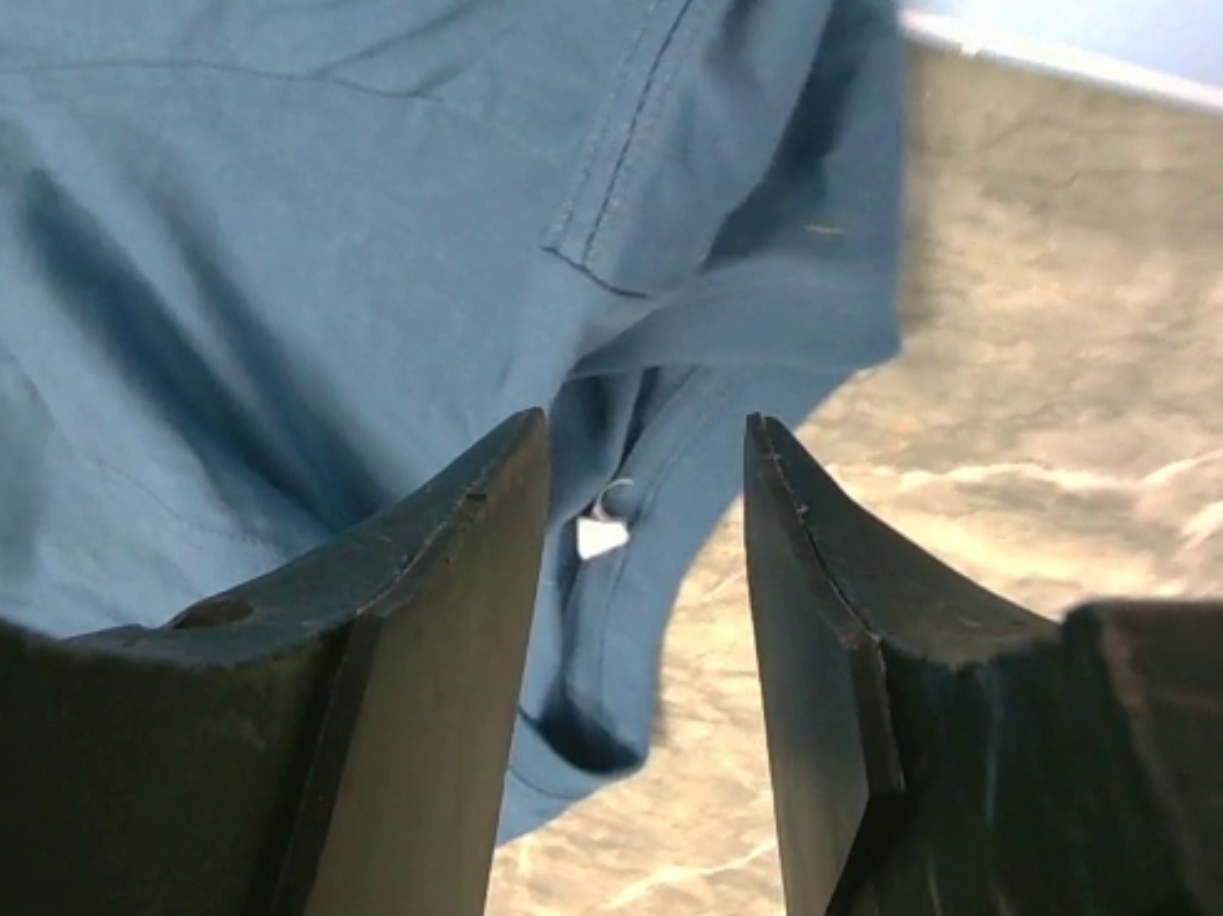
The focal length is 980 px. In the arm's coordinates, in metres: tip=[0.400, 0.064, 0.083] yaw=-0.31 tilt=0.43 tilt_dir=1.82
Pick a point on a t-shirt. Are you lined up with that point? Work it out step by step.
T-shirt: pixel (343, 103)
Where the gripper would land: (713, 289)
Offset right in the image: about -0.090 m
Offset up in the image: about 0.025 m
Image right, in the arm's axes = (cos(yaw), sin(yaw)) = (cos(-0.31), sin(-0.31)) = (0.952, -0.305)
Image up, in the arm's axes = (-sin(yaw), cos(yaw)) = (0.305, 0.952)
Move = offset right * image right + offset up * image up = -0.090 * (0.952, -0.305) + 0.025 * (0.305, 0.952) = (-0.078, 0.051) m
New position = tip + move = (0.400, 0.064) + (-0.078, 0.051) = (0.322, 0.115) m
Distance to move = sqrt((-0.078)^2 + 0.051^2) = 0.093 m
Lined up (within 0.02 m)? 0.093 >= 0.02, so no
